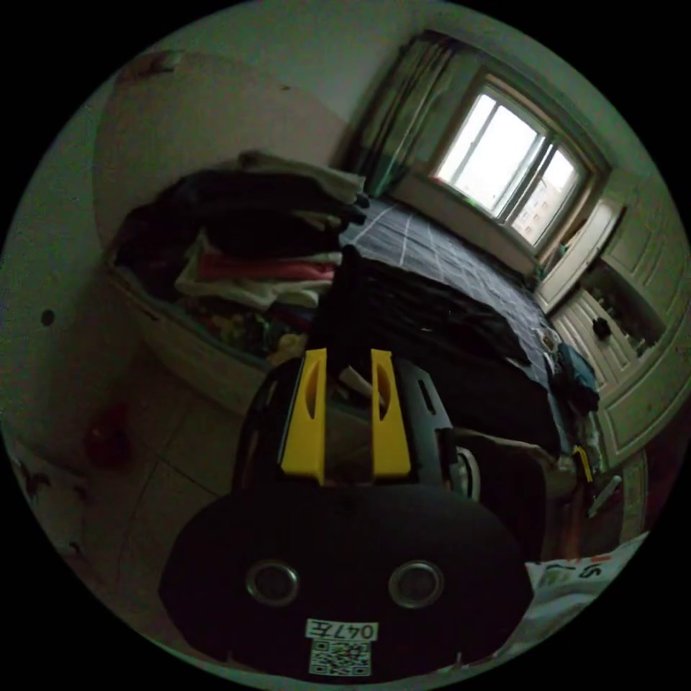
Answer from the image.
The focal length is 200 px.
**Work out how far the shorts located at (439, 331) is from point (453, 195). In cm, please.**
265.5 cm.

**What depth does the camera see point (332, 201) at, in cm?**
43.7 cm.

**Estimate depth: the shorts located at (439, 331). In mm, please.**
663 mm.

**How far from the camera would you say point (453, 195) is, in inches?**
79.3 in.

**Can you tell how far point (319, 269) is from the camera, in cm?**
51.8 cm.

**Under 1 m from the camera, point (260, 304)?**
Yes.

